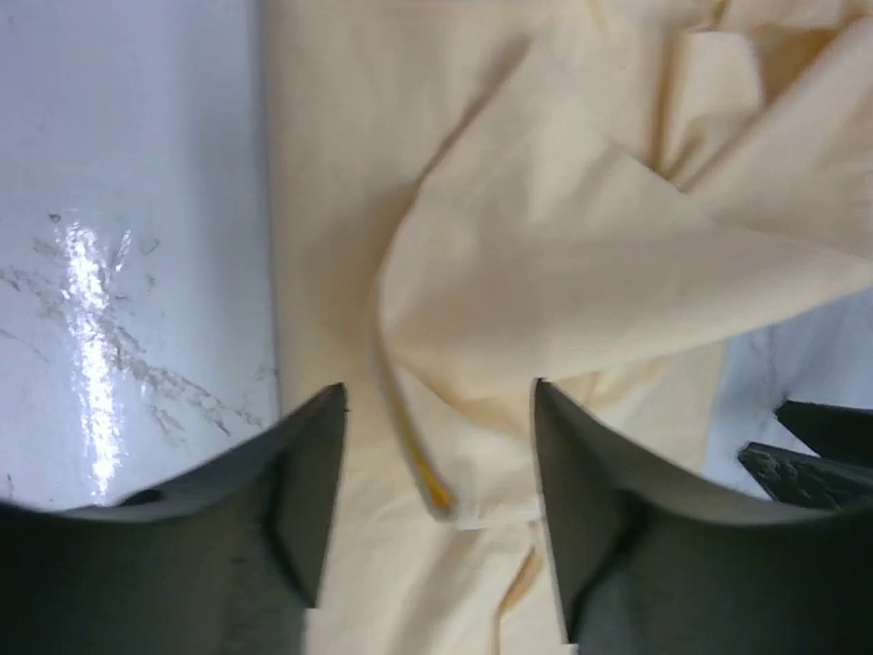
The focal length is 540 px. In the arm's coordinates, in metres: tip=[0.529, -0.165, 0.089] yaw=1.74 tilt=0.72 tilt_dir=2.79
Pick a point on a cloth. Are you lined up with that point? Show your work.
Cloth: pixel (574, 194)
Going straight down, the gripper lands at: (374, 339)
Error right in the image ≈ 0.082 m
Error up in the image ≈ 0.052 m
Image right, in the arm's axes = (cos(yaw), sin(yaw)) = (cos(1.74), sin(1.74)) = (-0.168, 0.986)
Image up, in the arm's axes = (-sin(yaw), cos(yaw)) = (-0.986, -0.168)
Move = error right × image right + error up × image up = 0.082 × (-0.168, 0.986) + 0.052 × (-0.986, -0.168) = (-0.065, 0.072) m
Goal = tip + move = (0.529, -0.165) + (-0.065, 0.072) = (0.464, -0.093) m
Length of the move = √((-0.065)² + 0.072²) = 0.097 m
Lined up (within 0.02 m)? 0.097 ≥ 0.02, so no
